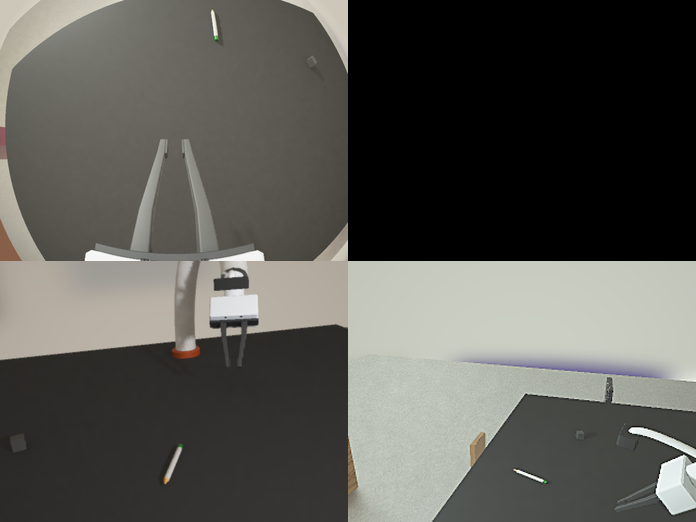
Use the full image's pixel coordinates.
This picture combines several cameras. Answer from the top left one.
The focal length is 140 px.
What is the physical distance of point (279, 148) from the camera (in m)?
0.23

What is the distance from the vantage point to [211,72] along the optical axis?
24.6 cm

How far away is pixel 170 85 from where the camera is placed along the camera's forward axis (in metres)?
0.24

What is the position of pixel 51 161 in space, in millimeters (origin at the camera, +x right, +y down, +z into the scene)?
(-267, 68, 230)

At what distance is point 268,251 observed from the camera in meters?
0.21

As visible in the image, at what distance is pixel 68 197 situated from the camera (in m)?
0.22

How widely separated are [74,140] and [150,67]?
0.20 meters

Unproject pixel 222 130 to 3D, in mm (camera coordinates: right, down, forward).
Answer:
(82, 0, 236)

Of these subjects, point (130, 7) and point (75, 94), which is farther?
point (130, 7)

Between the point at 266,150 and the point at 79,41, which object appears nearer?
the point at 266,150

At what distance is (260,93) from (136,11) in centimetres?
34.4

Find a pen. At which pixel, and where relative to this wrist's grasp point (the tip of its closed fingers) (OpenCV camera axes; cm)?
[215, 26], offset (8.9, -24.0, 9.1)

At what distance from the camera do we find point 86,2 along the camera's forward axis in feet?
4.49

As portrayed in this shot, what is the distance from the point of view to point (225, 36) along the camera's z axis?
0.837ft

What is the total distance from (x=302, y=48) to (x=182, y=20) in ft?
1.20

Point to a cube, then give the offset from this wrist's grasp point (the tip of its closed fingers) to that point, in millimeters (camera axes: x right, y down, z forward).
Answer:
[311,61], offset (383, -204, 77)

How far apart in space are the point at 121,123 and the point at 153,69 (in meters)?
0.11

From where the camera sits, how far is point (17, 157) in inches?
9.06
